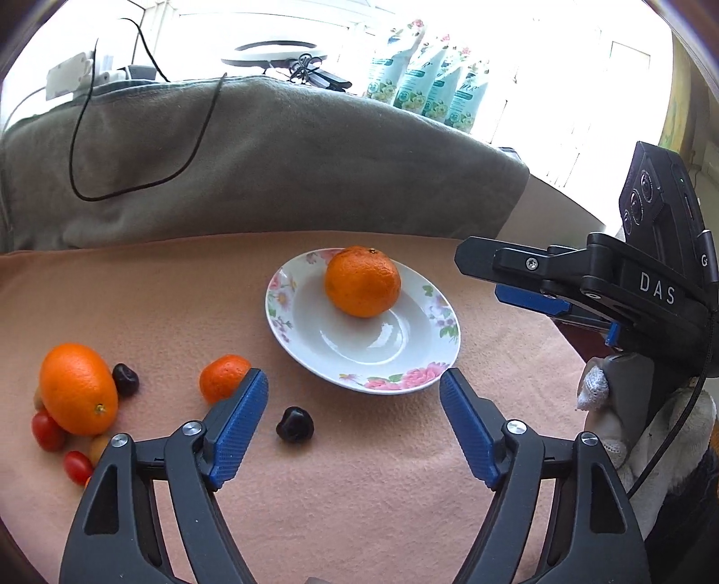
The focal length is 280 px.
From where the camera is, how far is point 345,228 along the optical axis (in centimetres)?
36.6

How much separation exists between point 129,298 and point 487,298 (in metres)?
0.444

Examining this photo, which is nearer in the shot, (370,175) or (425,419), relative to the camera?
(425,419)

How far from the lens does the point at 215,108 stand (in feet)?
0.653

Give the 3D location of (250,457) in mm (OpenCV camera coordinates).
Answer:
(-69, 105, 152)

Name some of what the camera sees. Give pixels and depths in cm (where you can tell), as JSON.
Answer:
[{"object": "white floral plate", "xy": [432, 360], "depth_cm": 22.8}, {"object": "black cable", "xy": [136, 188]}, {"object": "ring lamp", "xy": [274, 52]}, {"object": "small tangerine", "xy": [221, 375], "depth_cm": 15.8}]

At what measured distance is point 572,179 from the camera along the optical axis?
4.558ft

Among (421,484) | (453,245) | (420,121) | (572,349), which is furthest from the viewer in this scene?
(453,245)

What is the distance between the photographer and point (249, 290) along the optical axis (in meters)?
0.264

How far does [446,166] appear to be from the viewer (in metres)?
0.341

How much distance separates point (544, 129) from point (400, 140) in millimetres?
1679

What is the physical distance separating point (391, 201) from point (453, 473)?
12.79 inches

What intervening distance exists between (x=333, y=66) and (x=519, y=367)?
0.613 meters

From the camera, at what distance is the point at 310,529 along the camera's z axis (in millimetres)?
123

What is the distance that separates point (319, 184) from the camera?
0.295 metres

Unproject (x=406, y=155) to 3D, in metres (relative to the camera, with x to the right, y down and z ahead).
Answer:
(0.066, -0.181, 0.310)

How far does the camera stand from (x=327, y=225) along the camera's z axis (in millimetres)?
349

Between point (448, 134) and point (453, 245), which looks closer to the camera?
point (448, 134)
